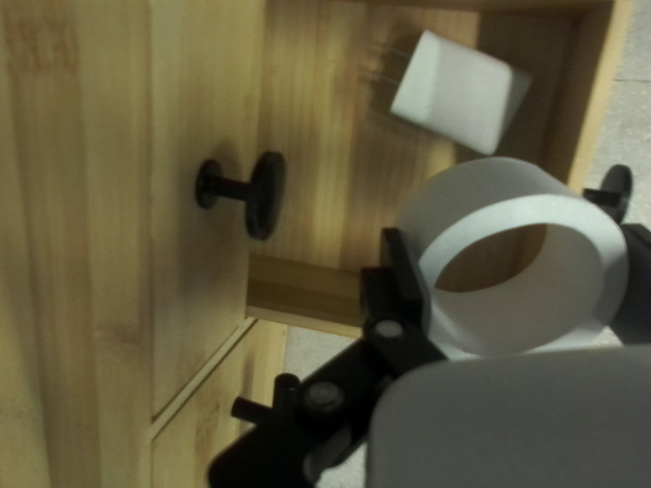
### How far away from the viewer does the black knob at (265, 194) sit?
A. 0.285 metres B. 0.515 metres C. 0.157 metres D. 0.087 metres
C.

### I'm trying to figure out if the spot at pixel (452, 344) or the spot at pixel (577, 27) is closer to the camera. Which?
A. the spot at pixel (452, 344) B. the spot at pixel (577, 27)
A.

### Of the drawer at (600, 90) and the white block at (454, 94), which lies nearer to the camera?
A. the white block B. the drawer
B.

### In terms of depth, which comes first from the camera: the spot at pixel (235, 395) or the spot at pixel (599, 463)?
A. the spot at pixel (235, 395) B. the spot at pixel (599, 463)
B.

### Of the spot at pixel (432, 250) and the spot at pixel (321, 379), which lies nearer to the camera?
A. the spot at pixel (432, 250) B. the spot at pixel (321, 379)
B.

### Report the point-to-point distance between the white block at (454, 94) and the drawer at (600, 90).
A. 0.042 metres B. 0.091 metres C. 0.062 metres
C.

### What is the depth value of the spot at pixel (620, 42)?
A. 0.023 metres B. 0.165 metres C. 0.086 metres D. 0.045 metres
B.

